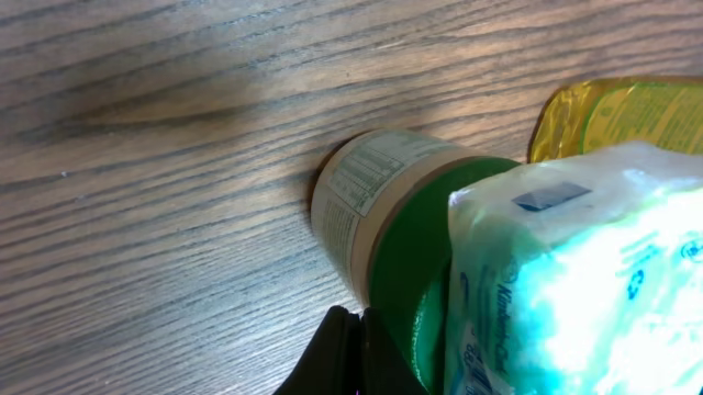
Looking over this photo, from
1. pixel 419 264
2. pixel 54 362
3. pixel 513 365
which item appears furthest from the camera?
pixel 54 362

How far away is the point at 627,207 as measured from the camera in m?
0.066

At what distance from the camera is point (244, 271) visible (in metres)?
0.150

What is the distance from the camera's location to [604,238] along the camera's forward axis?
0.062 m

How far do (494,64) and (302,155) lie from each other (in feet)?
0.323

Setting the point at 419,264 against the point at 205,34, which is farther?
the point at 205,34

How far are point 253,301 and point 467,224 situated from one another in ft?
0.369

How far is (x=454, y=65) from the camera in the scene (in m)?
0.156

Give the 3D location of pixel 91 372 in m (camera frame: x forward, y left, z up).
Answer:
(0.139, 0.103, -0.069)

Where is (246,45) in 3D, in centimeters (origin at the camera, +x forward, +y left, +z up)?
(12.3, 3.7, 5.3)

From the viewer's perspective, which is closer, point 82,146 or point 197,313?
point 82,146

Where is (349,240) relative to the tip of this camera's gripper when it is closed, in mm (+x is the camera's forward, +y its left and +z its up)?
(20, 0, 20)

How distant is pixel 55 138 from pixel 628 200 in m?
0.154

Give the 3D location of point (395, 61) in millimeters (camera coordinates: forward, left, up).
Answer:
(145, -18, 55)

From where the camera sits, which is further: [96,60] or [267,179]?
[267,179]

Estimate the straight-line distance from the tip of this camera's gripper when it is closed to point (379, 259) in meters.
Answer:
0.019

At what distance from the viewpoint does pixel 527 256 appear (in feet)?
0.205

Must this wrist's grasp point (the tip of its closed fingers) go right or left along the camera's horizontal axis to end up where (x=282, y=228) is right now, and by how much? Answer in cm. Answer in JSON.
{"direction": "left", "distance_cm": 2.8}

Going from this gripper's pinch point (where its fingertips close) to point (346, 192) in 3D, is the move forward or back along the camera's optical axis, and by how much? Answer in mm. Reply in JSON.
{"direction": "forward", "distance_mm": 29}

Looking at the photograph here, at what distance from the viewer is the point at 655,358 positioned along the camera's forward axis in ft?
0.239

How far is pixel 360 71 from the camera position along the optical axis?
0.141m

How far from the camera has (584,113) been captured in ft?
0.542

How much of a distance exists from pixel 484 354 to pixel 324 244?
3.10 inches

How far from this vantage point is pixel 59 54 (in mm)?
105

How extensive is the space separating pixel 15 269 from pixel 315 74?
0.123m

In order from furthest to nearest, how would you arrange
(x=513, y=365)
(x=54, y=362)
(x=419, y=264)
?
(x=54, y=362)
(x=419, y=264)
(x=513, y=365)

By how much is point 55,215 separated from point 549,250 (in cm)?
14.5
